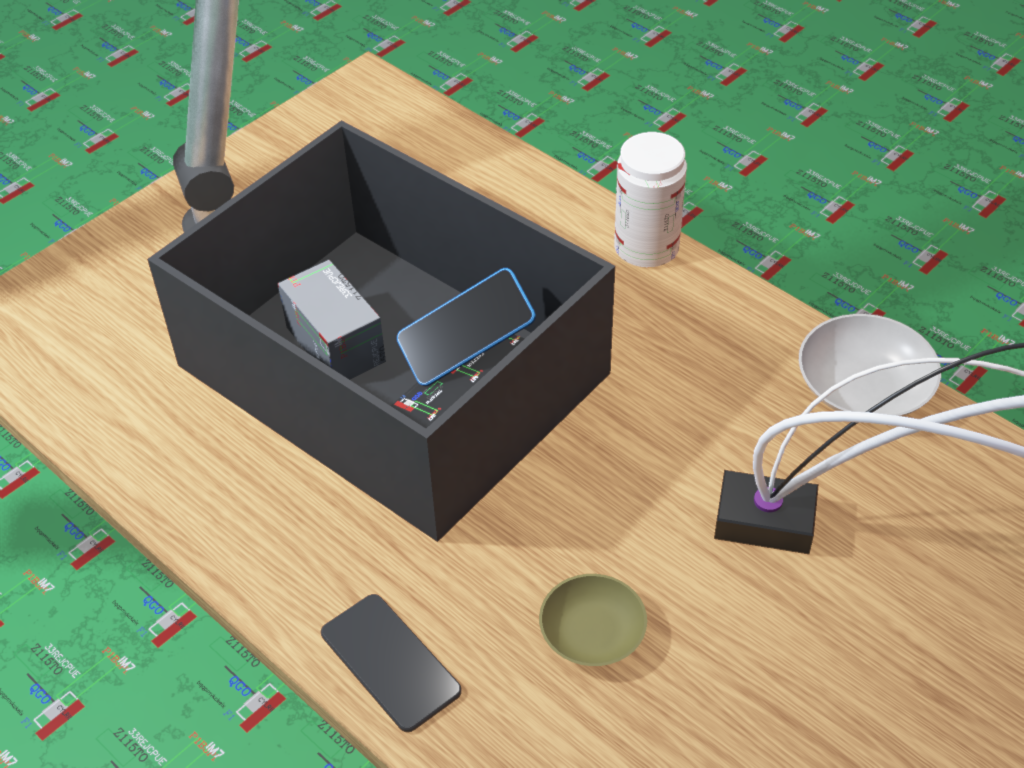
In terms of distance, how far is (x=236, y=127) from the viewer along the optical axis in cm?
308.5

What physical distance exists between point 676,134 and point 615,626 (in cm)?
180.7

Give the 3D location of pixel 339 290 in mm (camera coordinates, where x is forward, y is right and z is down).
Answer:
(1636, -196, -106)

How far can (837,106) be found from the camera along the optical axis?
3090 millimetres

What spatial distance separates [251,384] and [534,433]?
31.1 centimetres

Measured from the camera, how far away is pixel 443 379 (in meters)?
1.584

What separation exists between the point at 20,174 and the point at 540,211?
62.48 inches

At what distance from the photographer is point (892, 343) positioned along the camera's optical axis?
1.646 meters

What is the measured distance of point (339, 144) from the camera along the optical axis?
169.8cm

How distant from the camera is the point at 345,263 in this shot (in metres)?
1.773

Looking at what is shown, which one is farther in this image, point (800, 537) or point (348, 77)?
point (348, 77)

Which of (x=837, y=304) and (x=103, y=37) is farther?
(x=103, y=37)

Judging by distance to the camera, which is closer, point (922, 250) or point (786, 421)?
point (786, 421)

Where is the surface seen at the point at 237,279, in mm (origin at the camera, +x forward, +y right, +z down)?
(1667, -317, -121)

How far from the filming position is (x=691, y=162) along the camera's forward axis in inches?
117.22

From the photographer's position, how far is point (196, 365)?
1.632 meters

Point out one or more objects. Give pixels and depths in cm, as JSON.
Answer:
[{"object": "bowl", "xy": [593, 619], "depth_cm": 142.6}]

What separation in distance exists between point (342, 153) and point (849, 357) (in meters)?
0.639
